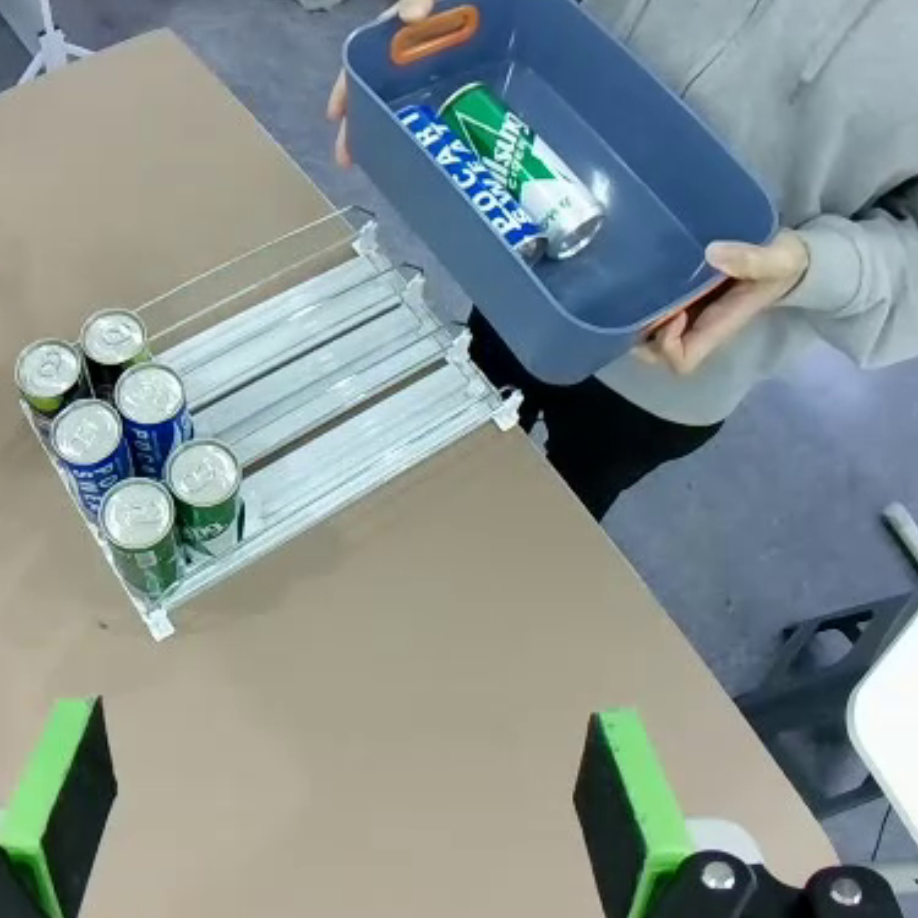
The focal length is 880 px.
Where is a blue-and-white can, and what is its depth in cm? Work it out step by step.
Position in the image: (150, 395)
Opposite edges: (125, 429), (186, 410)
Size in the image = √((186 - 125)² + (429 - 410)²) = 64 px
Physical size ≈ 4.6 cm
Distance = focal length × physical size / size in the image = 880 × 4.6 / 64 = 63.2 cm
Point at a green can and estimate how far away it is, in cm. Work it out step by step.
Position in the image: (199, 471)
Opposite edges: (175, 499), (239, 495)
Size in the image = √((239 - 175)² + (499 - 495)²) = 64 px
Physical size ≈ 4.4 cm
Distance = focal length × physical size / size in the image = 880 × 4.4 / 64 = 60.5 cm
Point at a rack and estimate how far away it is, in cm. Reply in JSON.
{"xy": [314, 358], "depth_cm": 80.6}
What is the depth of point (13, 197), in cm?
86.6
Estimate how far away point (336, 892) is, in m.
0.629
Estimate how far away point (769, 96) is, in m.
0.531
